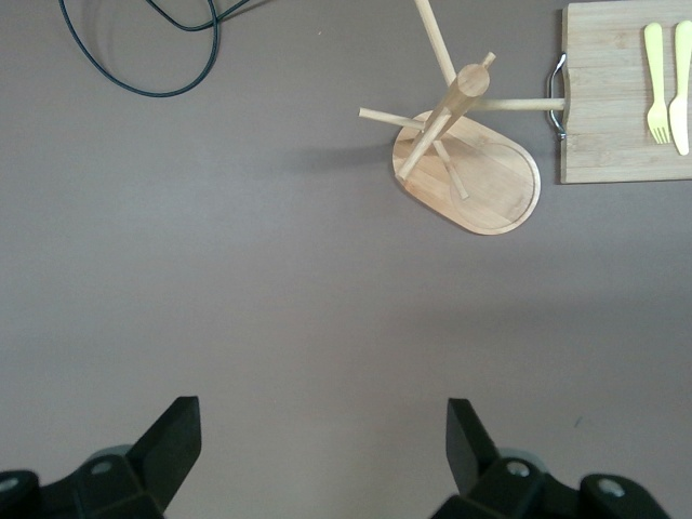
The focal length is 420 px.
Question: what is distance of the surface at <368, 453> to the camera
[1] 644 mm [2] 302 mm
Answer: 1

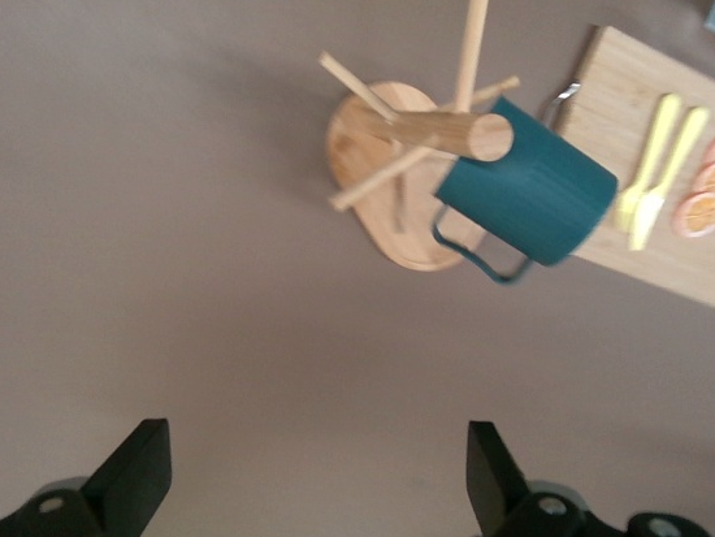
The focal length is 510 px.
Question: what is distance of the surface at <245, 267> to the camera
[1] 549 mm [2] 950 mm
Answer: 1

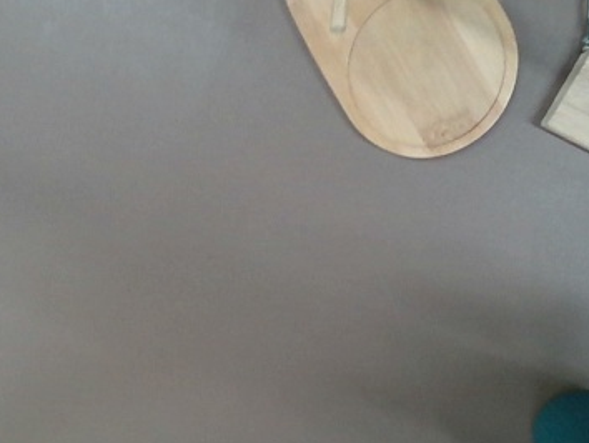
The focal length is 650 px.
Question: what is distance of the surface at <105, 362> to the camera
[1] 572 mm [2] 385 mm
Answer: 1

